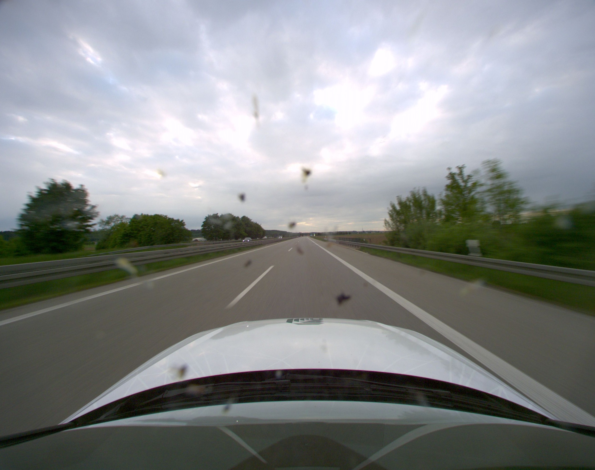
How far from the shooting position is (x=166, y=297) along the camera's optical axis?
5694 millimetres

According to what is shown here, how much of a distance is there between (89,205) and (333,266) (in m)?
36.0

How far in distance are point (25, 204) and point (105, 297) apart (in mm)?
32732

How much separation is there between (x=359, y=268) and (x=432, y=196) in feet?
66.1

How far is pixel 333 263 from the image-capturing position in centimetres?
1248

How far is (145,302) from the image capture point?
17.3 feet

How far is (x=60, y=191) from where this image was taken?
86.9 ft

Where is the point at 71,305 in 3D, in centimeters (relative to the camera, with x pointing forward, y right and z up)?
(516, -533, -165)

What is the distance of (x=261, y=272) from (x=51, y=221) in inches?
1258

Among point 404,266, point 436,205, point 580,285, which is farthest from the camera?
point 436,205

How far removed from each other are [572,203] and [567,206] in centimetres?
14

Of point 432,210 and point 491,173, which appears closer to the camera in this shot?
point 491,173

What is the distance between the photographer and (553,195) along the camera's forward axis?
8.33m

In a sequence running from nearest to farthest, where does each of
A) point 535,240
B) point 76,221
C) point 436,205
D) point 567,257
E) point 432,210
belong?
1. point 567,257
2. point 535,240
3. point 432,210
4. point 436,205
5. point 76,221

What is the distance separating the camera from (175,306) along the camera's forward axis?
4.95 metres

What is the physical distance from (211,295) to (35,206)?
35090mm

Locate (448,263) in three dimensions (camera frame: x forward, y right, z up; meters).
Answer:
(8.76, 5.78, -1.15)

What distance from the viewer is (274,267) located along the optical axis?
36.1 feet

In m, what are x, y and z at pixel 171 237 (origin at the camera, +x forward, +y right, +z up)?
(52.03, -30.32, -0.93)

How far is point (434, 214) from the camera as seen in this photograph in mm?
24837

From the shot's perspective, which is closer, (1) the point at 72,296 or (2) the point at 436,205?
(1) the point at 72,296

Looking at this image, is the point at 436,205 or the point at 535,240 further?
the point at 436,205

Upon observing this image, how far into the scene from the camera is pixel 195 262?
43.7 feet
